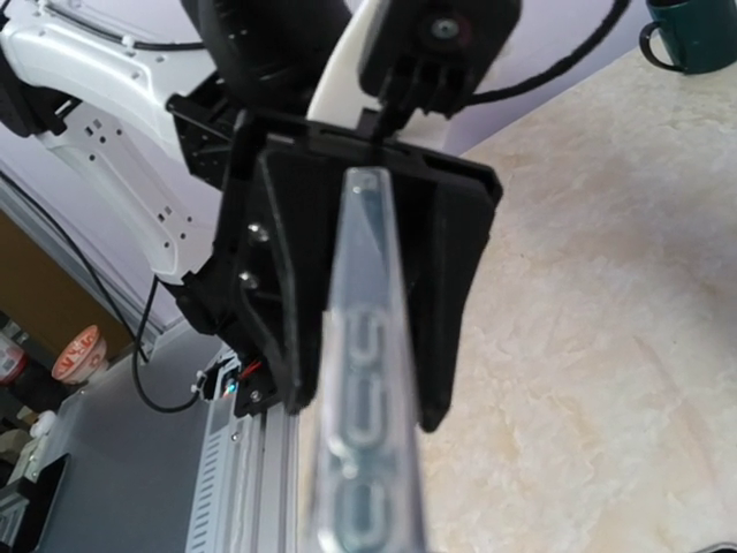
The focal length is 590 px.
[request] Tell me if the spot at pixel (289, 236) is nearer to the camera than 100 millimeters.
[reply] Nope
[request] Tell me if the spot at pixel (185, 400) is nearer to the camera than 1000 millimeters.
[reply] Yep
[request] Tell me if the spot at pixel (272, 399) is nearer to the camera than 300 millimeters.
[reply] Nope
